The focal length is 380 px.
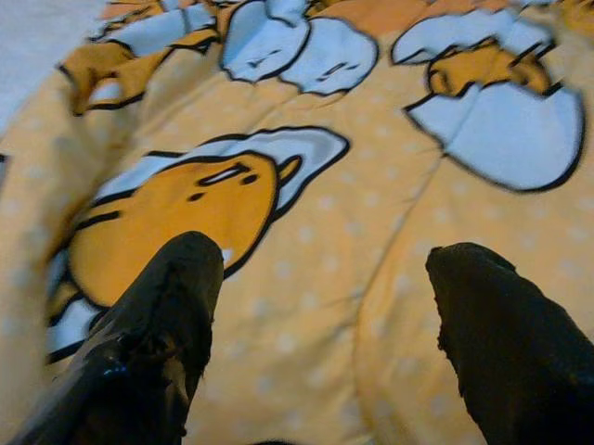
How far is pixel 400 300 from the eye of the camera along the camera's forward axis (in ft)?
0.681

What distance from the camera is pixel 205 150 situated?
299 mm

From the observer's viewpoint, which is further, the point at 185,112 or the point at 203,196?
the point at 185,112

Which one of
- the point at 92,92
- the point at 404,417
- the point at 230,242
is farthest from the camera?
the point at 92,92

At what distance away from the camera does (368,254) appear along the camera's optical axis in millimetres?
224

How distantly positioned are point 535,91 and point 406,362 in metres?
0.244

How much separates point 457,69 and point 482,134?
0.285ft

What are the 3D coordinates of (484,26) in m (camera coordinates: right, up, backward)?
(0.186, 0.193, -0.372)

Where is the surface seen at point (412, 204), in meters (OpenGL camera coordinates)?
(0.074, 0.011, -0.243)

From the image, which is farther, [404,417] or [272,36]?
[272,36]

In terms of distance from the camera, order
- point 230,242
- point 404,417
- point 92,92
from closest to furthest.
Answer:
point 404,417 < point 230,242 < point 92,92

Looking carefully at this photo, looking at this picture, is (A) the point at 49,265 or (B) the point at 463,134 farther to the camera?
(B) the point at 463,134

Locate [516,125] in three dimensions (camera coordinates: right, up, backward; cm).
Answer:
(16.2, 7.0, -27.7)

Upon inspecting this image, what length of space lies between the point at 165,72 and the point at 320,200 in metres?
0.211

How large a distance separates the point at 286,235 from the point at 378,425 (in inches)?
4.54

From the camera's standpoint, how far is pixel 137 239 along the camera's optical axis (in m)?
0.252

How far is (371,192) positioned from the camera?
0.826ft

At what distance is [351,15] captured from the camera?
1.417 feet

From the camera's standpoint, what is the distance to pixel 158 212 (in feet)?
0.861

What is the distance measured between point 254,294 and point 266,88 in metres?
0.215

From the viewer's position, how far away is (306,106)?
32.5cm

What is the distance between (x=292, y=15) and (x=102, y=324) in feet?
1.492

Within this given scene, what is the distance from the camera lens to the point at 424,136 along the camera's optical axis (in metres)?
0.281
